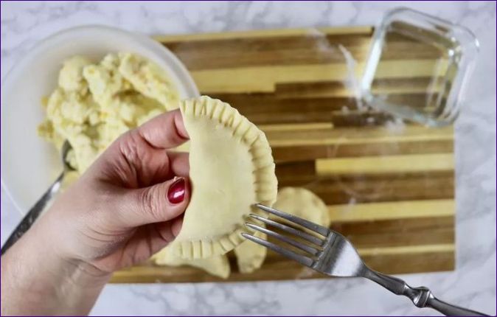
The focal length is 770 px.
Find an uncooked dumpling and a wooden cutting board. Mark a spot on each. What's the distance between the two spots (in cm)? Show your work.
Uncooked dumpling: at (222, 177), depth: about 48.8 cm
Wooden cutting board: at (333, 142), depth: about 69.1 cm
Difference across the image: about 9.7 cm
Depth difference = 69.1 - 48.8 = 20.3 cm
Distance = sqrt(difference across the image^2 + depth difference^2) = sqrt(9.7^2 + 20.3^2) = 22.5 cm
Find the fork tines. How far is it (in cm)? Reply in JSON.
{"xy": [293, 231], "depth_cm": 50.5}
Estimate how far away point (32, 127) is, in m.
0.687
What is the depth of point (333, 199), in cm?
69.5
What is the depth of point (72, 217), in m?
0.572
